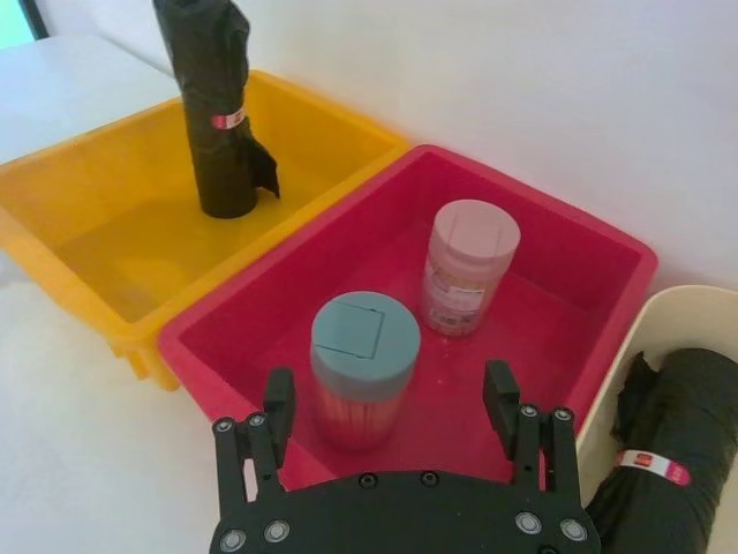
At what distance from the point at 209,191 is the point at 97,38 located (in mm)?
385

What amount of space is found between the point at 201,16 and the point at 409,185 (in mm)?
170

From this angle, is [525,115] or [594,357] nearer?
[594,357]

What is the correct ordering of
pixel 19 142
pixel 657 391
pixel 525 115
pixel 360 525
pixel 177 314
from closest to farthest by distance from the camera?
pixel 360 525 < pixel 177 314 < pixel 657 391 < pixel 525 115 < pixel 19 142

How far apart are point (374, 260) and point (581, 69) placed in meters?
0.182

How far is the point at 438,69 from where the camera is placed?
319 mm

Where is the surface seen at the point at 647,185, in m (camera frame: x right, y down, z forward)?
(0.170, -0.057, 0.277)

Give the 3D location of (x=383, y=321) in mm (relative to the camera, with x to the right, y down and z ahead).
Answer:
(6, 20, 209)

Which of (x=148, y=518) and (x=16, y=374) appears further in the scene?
(x=16, y=374)

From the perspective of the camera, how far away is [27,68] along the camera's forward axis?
1.640 ft

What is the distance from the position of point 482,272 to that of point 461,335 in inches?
2.54

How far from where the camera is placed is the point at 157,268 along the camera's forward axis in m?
0.327

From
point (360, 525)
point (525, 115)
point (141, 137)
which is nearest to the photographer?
point (360, 525)

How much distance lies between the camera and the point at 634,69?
247 mm

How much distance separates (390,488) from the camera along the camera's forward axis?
0.112 metres

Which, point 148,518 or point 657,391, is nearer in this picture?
point 148,518

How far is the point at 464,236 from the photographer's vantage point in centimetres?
25.5

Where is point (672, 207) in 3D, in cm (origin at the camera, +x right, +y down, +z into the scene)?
(18.5, -4.3, 27.5)

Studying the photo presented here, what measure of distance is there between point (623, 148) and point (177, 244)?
0.314 meters

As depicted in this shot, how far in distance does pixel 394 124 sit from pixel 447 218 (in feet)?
0.459

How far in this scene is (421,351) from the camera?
298 millimetres

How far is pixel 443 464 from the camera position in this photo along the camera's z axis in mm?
251

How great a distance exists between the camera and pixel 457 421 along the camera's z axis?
0.268 m
